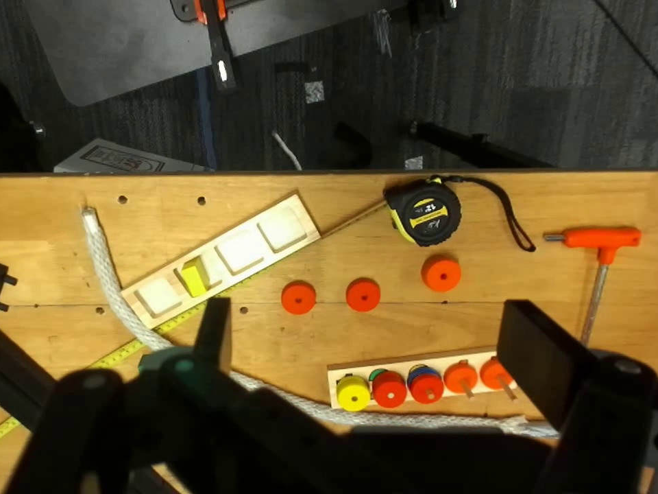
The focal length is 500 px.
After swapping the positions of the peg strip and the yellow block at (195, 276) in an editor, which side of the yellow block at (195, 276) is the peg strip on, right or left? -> left
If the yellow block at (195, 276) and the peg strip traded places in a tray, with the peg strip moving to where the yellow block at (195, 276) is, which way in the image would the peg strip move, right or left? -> left
